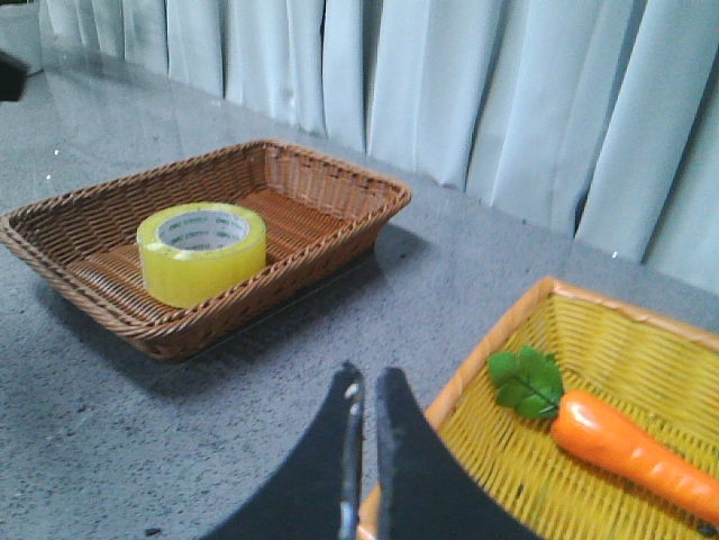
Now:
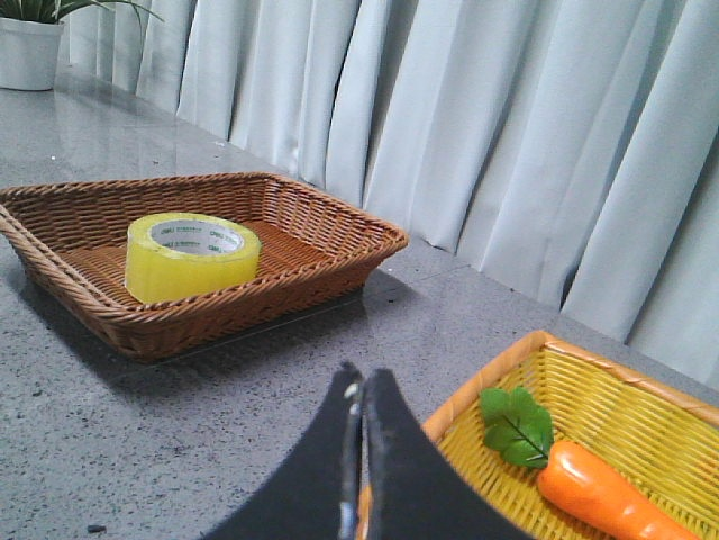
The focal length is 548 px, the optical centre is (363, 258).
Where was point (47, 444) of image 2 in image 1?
[98, 458]
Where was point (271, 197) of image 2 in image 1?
[272, 164]
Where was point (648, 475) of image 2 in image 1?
[660, 408]
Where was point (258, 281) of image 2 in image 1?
[267, 271]
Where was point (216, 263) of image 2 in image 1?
[225, 257]
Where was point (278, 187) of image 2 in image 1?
[277, 152]
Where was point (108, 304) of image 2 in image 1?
[128, 322]
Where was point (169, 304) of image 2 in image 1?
[185, 312]
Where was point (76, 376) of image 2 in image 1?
[114, 385]
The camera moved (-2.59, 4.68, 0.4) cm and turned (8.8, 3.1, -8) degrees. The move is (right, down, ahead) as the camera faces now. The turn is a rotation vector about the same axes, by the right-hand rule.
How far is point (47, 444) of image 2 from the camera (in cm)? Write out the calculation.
Same point in image 1: (98, 458)
Lens distortion: small
With the camera's turn undone = (98, 458) rotated by (-8.8, -3.1, 8) degrees = (6, 521)
Parallax in y = 521 - 444 = 77 px
Pixels from centre = 521 - 258 = 263 px
Depth = (focal length * move down - pixels from centre * move ahead) / parallax = (548 * 4.68 - 263 * 0.4) / 77 = (2564.64 - 105.2) / 77 = 2459.44 / 77 = 31.9 cm
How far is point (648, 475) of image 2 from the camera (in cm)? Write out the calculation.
Same point in image 1: (660, 408)
Lens distortion: small
With the camera's turn undone = (660, 408) rotated by (-8.8, -3.1, 8) degrees = (609, 538)
Parallax in y = 538 - 475 = 63 px
Pixels from centre = 538 - 258 = 280 px
Depth = (focal length * move down - pixels from centre * move ahead) / parallax = (548 * 4.68 - 280 * 0.4) / 63 = (2564.64 - 112) / 63 = 2452.64 / 63 = 38.9 cm
